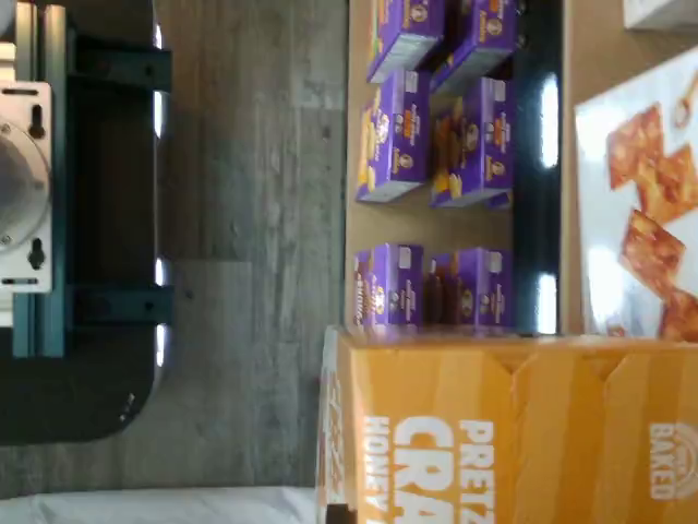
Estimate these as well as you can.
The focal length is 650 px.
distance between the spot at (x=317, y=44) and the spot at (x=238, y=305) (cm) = 44.0
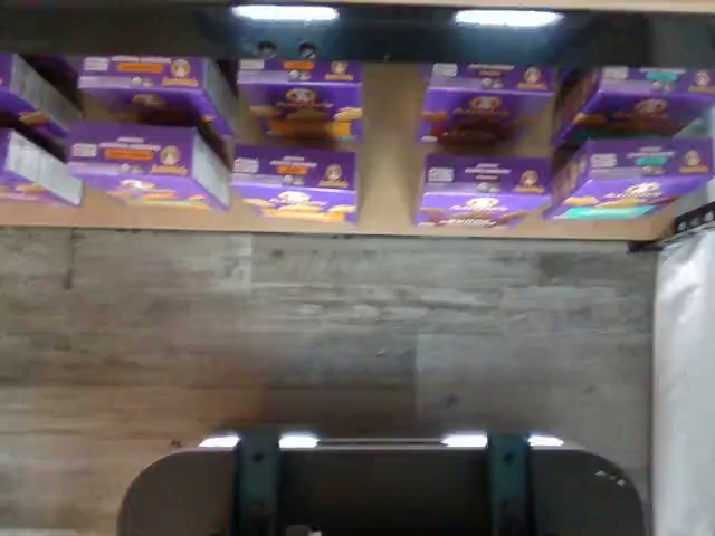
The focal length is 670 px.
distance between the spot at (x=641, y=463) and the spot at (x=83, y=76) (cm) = 89.5
